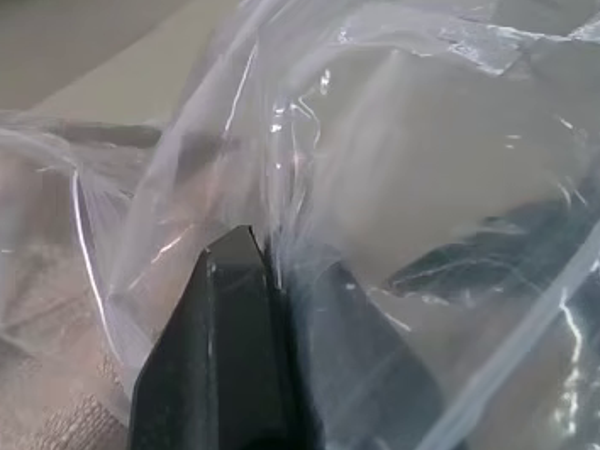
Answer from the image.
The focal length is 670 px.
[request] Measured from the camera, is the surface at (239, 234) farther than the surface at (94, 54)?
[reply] nope
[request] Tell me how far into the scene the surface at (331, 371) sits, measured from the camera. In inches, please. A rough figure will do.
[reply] 3
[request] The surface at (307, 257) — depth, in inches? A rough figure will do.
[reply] 3
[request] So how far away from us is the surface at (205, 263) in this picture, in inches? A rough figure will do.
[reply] 3
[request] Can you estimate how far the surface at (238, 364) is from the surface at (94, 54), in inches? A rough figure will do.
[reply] 11
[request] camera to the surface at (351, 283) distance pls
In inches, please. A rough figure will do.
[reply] 3
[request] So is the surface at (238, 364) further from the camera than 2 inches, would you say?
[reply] yep
